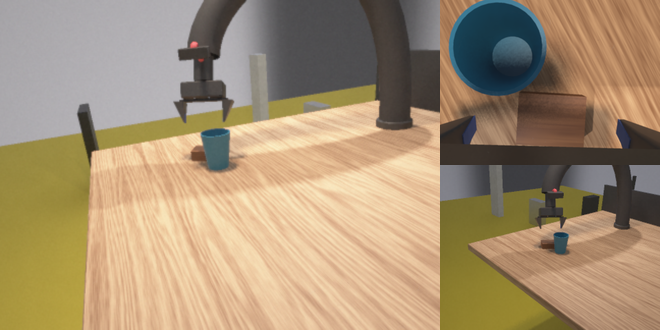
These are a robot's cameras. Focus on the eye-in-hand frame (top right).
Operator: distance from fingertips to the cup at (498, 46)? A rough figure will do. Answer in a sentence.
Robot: The gap between the jaw tips and the cup at (498, 46) is about 5 in.
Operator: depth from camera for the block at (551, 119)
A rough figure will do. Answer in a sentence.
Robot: From the lens, the block at (551, 119) is about 8 in away.
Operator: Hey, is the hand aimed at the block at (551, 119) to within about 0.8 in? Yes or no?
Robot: no
